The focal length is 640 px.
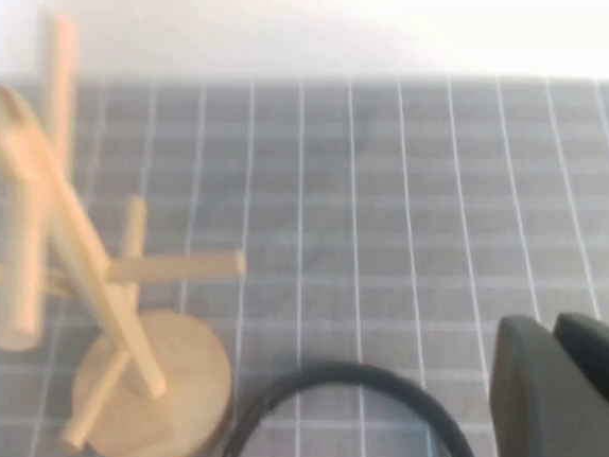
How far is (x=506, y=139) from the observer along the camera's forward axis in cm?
52.9

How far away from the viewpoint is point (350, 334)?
428 mm

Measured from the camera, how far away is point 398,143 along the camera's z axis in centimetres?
52.8

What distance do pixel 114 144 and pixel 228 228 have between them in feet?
0.415

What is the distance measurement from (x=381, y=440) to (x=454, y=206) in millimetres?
191

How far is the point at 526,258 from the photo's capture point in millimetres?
469

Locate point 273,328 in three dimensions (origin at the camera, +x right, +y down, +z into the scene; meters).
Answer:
(-0.021, 0.067, 0.424)

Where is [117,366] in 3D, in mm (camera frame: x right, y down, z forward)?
(-92, 68, 315)

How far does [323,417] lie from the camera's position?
1.315 feet

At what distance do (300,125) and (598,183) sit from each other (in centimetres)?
24.0

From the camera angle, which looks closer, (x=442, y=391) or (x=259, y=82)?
(x=442, y=391)

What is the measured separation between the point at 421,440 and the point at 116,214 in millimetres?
266

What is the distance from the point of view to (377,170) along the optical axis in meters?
0.513

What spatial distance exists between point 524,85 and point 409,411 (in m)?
0.316

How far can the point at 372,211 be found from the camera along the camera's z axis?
1.607 ft

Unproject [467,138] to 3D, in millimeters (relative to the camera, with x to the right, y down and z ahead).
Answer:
(133, -74, 530)

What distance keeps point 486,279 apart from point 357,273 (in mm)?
92

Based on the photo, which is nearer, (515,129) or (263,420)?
(263,420)

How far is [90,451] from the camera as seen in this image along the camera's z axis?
375mm

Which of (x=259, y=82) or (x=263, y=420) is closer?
(x=263, y=420)

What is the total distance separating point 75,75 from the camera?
0.553m
